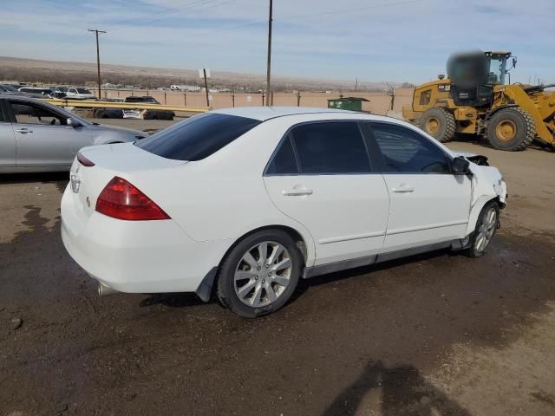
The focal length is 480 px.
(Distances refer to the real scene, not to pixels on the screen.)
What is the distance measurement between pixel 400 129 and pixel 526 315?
1.95 metres

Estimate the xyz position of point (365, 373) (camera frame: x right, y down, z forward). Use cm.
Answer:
(56, 106, 304)

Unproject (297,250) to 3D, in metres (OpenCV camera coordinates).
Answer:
(0.16, 0.33, 3.72)

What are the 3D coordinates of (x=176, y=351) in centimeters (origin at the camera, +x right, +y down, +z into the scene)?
(-68, 96, 319)

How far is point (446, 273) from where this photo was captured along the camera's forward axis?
4.87 metres

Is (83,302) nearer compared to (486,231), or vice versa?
(83,302)

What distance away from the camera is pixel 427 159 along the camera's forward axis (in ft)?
15.2

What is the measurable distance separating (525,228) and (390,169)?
358cm

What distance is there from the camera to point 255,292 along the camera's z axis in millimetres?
3596

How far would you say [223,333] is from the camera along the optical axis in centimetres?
344

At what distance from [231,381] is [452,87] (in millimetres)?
16381

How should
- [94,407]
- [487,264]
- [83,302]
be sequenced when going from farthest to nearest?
[487,264] > [83,302] > [94,407]

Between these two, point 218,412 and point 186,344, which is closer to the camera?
point 218,412

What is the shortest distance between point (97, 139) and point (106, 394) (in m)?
6.23

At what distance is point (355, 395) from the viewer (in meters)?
2.82

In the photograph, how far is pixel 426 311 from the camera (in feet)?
13.1

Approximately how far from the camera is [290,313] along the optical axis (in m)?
3.80

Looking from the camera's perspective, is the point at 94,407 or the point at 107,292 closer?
the point at 94,407

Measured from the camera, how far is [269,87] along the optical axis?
93.1 ft

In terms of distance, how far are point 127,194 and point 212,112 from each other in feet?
5.12

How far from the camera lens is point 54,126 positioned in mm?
7898

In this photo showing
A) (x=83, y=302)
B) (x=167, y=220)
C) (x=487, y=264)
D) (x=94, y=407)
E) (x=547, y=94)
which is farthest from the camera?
(x=547, y=94)

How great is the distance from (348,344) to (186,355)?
1.14 metres
